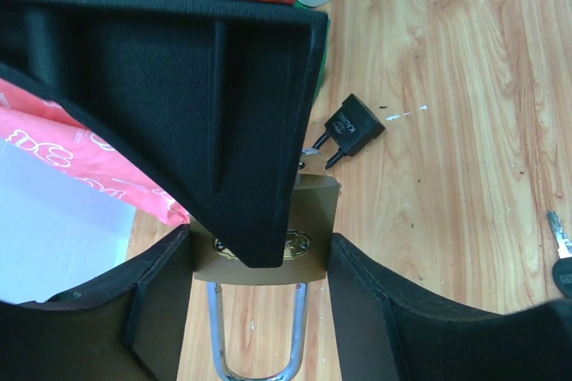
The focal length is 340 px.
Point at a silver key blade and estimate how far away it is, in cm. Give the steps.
Location: (567, 249)
Edges: (548, 212), (570, 256)
Apparent span = √((570 − 548)² + (256 − 212)²) = 49 px
Real span ≈ 3.4 cm
Depth = focal length × real span / apparent span = 340 × 3.4 / 49 = 23.6 cm
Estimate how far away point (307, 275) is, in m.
0.140
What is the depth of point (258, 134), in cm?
9.1
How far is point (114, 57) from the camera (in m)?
0.075
